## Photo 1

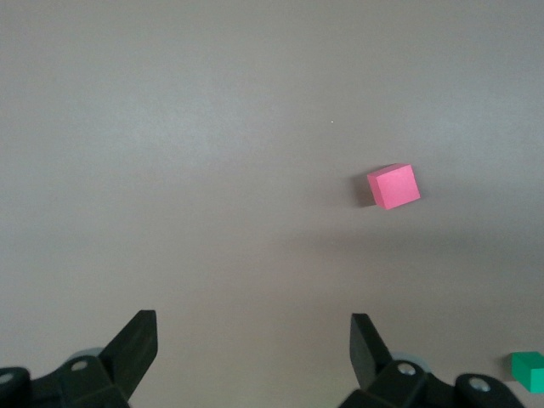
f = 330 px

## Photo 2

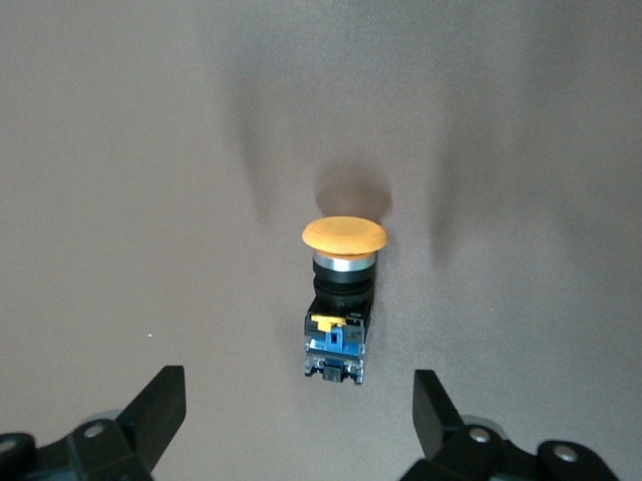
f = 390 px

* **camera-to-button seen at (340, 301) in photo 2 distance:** 0.18 m
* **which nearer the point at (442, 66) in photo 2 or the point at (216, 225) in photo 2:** the point at (442, 66) in photo 2
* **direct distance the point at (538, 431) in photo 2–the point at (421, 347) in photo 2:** 0.08 m
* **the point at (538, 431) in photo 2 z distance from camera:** 0.21 m
